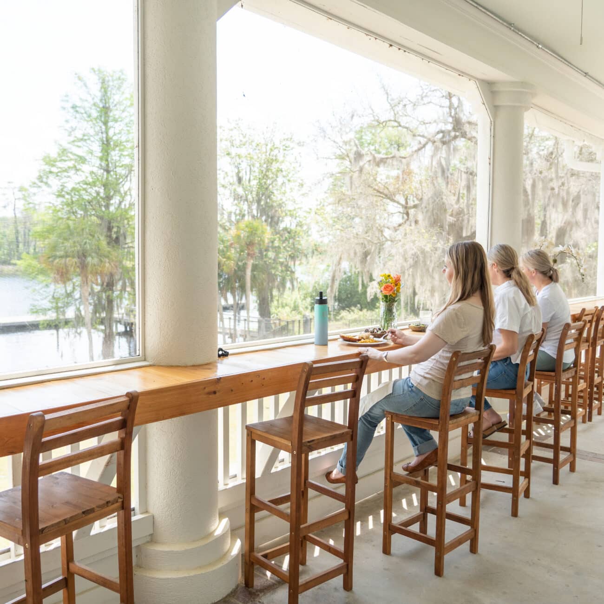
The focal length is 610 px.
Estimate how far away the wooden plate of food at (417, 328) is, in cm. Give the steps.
Edges: (408, 326), (426, 328)
Physical size ≈ 11.6 cm
Apparent size = √((426 - 408)² + (328 - 326)²) = 18 px
Depth = focal length · physical size / apparent size = 610 · 11.6 / 18 = 393.1 cm
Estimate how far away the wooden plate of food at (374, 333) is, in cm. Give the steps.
Edges: (364, 331), (386, 332)
Physical size ≈ 13.0 cm
Apparent size = √((386 - 364)² + (332 - 331)²) = 22 px
Depth = focal length · physical size / apparent size = 610 · 13.0 / 22 = 360.5 cm
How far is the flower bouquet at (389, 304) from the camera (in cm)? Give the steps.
Edges: (387, 273), (387, 330)
Physical size ≈ 33.1 cm
Apparent size = 330 - 273 = 57 px
Depth = focal length · physical size / apparent size = 610 · 33.1 / 57 = 354.2 cm
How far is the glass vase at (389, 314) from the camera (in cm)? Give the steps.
Edges: (388, 302), (388, 330)
Physical size ≈ 16.3 cm
Apparent size = 330 - 302 = 28 px
Depth = focal length · physical size / apparent size = 610 · 16.3 / 28 = 355.1 cm
